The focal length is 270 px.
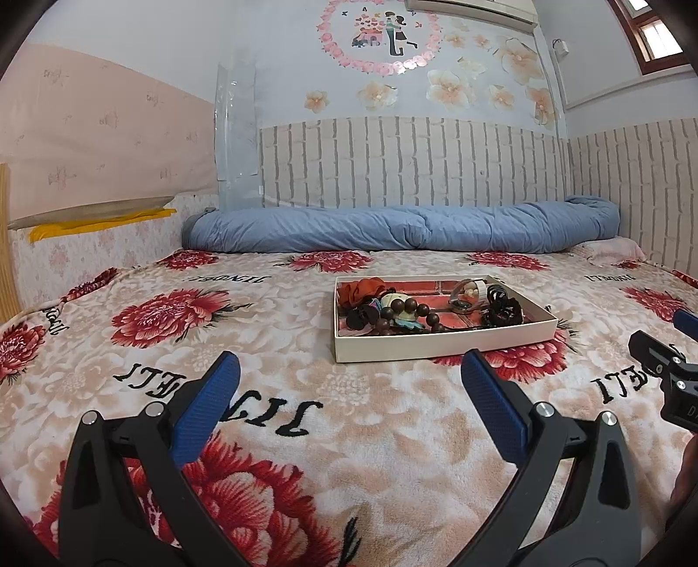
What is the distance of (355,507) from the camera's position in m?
0.131

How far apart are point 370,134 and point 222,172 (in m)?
0.824

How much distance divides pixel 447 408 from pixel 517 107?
164.2 cm

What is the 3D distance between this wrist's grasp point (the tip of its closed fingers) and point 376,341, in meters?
0.175

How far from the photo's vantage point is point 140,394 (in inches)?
8.62

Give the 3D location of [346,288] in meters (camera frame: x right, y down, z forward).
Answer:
(-0.004, 0.017, 0.422)

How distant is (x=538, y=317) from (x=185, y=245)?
1.240 m

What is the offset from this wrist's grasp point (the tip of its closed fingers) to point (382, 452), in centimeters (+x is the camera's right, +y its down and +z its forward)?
(2.7, 10.5, 5.2)

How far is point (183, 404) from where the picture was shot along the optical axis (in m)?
0.069

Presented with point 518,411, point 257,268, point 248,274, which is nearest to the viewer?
point 518,411

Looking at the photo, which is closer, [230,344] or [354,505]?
[354,505]

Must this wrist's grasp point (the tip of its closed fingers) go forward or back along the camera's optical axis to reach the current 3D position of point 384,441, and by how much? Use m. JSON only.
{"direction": "forward", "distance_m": 0.064}

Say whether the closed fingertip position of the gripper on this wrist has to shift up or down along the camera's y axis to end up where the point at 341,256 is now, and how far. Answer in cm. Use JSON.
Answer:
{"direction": "up", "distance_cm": 10.4}

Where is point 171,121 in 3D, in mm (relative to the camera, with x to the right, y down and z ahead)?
(-773, -682, 836)

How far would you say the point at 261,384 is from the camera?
268 millimetres

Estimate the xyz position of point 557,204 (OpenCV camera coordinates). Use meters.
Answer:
(0.921, -0.326, 0.897)

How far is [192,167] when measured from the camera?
41.21 inches

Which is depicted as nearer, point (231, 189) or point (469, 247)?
point (469, 247)

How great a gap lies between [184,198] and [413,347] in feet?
3.838

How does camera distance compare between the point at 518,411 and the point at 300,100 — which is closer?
the point at 518,411

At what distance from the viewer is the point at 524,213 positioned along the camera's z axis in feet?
3.062

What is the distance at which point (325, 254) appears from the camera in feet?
2.954

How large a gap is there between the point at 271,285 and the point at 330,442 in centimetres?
46.0

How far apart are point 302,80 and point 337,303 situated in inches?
54.08

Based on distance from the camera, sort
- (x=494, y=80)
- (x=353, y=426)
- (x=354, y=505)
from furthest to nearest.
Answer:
(x=494, y=80) → (x=353, y=426) → (x=354, y=505)

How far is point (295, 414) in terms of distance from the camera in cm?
22.7

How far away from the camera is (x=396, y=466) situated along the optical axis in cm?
16.7
